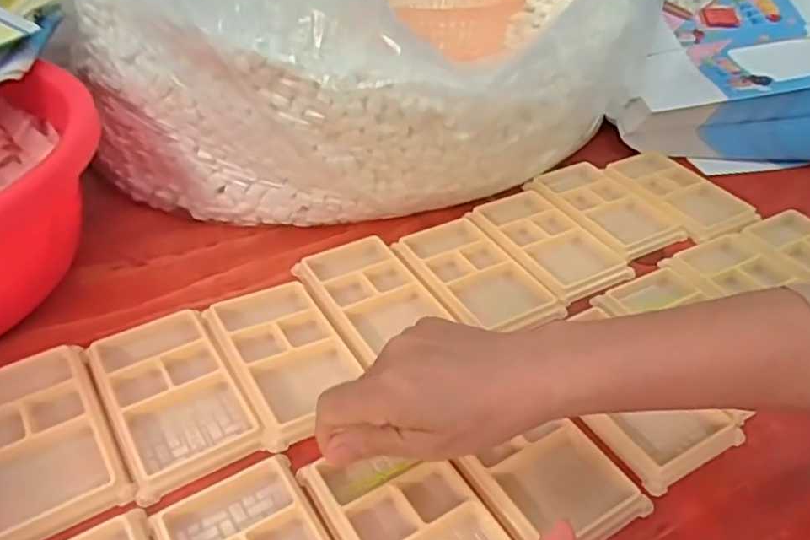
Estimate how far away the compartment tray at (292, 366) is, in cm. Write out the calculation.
Edges: (243, 296), (309, 437)
Actual size ≈ 10.6 cm
Apparent size = √((309 − 243)² + (437 − 296)²) = 156 px
Focal length ≈ 630 px
Depth = focal length × actual size / apparent size = 630 × 10.6 / 156 = 42.8 cm
